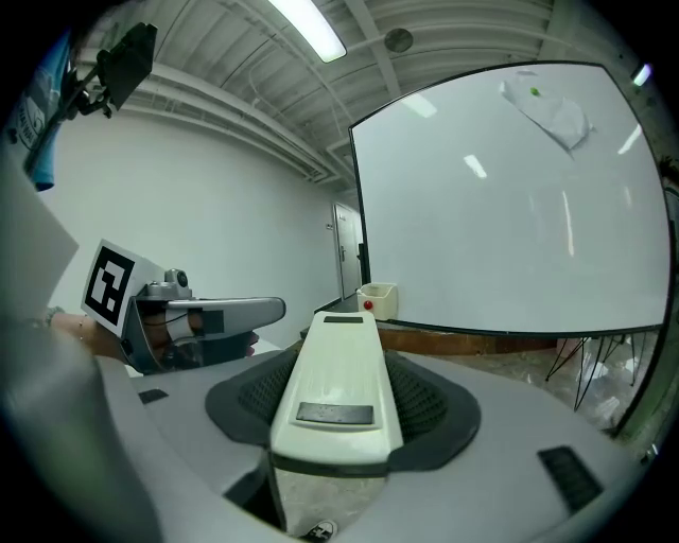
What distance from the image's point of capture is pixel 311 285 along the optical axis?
2.50 m

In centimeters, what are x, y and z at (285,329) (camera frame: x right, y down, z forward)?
(-72.8, 77.0, 201.9)

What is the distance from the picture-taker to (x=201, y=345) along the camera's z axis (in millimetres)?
105

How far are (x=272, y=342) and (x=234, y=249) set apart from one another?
3.855 feet

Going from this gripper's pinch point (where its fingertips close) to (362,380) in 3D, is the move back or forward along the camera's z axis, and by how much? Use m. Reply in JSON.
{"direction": "back", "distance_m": 0.035}

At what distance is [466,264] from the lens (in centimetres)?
40.8

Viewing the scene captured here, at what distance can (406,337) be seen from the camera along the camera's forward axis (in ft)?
5.36

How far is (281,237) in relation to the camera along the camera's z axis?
6.677 feet

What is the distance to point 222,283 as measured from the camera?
4.422 ft

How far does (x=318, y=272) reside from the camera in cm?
269.4

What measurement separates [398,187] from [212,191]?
5.579ft

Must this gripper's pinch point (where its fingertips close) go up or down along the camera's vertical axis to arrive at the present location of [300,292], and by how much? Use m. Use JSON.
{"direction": "down", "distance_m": 0.246}

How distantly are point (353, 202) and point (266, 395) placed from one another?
14.167ft

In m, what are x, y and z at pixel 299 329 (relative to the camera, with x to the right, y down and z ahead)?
(-0.595, 0.843, 2.236)

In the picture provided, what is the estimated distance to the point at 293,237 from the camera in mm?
2211

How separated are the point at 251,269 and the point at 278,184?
124.1cm

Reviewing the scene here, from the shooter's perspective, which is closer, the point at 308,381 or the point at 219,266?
the point at 308,381

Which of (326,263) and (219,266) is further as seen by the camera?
(326,263)

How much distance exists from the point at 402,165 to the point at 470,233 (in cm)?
33.2

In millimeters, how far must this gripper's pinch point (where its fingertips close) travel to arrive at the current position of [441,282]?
489

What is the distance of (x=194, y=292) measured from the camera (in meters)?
1.11

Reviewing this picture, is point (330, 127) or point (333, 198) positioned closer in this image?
point (330, 127)

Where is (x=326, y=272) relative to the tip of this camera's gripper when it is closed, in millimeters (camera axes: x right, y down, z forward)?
(-248, -48, 2773)

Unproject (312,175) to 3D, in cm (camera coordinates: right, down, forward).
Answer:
(-46.0, -158.8, 239.3)

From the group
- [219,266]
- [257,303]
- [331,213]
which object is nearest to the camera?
[257,303]

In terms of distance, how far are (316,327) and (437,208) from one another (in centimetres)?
52.8

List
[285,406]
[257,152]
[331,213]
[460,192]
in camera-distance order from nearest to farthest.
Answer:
[285,406], [460,192], [257,152], [331,213]
